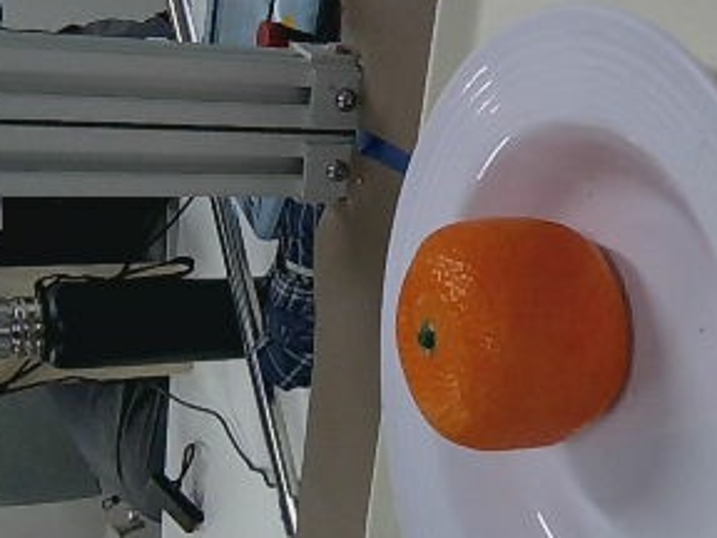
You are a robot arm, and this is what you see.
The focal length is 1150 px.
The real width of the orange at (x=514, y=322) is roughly 6.9 centimeters.
